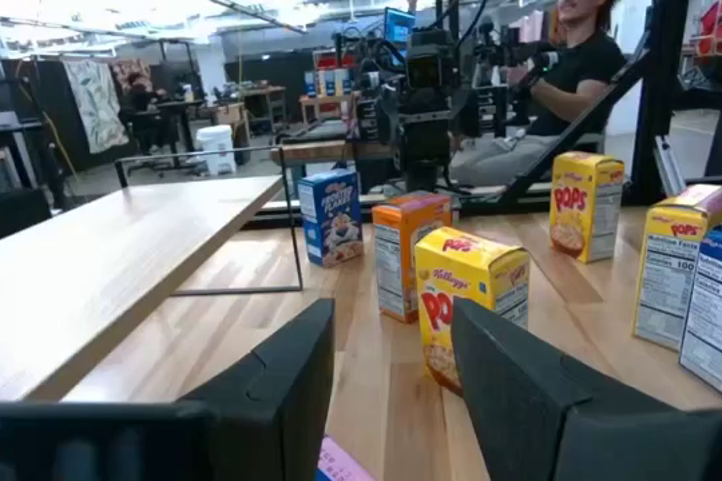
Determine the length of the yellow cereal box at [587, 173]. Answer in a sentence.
Measured end to end, the yellow cereal box at [587, 173] is approximately 13.0 centimeters.
